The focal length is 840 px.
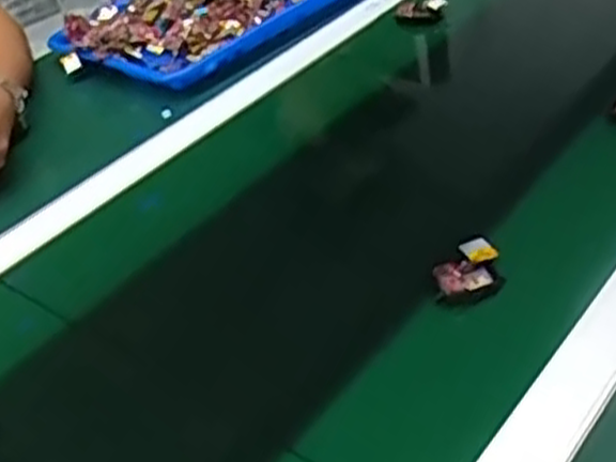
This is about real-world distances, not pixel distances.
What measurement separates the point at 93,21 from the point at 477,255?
597mm

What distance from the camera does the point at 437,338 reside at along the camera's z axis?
0.528 m

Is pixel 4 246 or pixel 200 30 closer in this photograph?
pixel 4 246

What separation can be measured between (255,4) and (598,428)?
2.216 feet

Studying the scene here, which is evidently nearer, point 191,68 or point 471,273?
point 471,273

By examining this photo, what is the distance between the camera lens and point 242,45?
88.4 cm

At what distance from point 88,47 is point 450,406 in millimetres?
605

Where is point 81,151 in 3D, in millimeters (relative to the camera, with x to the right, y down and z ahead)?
(-215, -76, 814)

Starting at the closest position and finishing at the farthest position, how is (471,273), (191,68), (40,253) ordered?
(471,273) → (40,253) → (191,68)

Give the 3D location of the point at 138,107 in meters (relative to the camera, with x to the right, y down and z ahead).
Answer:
(-0.168, -0.123, 0.842)

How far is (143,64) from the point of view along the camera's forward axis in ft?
2.927

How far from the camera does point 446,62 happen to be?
8.908ft

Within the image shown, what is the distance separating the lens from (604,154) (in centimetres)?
70.8

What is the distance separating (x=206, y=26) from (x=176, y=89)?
0.092m

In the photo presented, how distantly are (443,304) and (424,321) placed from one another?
21 mm

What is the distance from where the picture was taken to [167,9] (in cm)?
95.5

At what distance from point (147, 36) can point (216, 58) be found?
118mm

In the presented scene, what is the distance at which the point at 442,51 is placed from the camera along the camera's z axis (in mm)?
2536

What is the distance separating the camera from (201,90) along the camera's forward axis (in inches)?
34.63

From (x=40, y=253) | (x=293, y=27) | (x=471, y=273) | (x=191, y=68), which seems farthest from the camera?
(x=293, y=27)

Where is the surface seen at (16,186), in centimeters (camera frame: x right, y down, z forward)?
(-26.8, -4.1, 79.2)

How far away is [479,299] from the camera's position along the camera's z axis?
1.796 ft

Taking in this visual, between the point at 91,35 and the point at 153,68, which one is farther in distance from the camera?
the point at 91,35
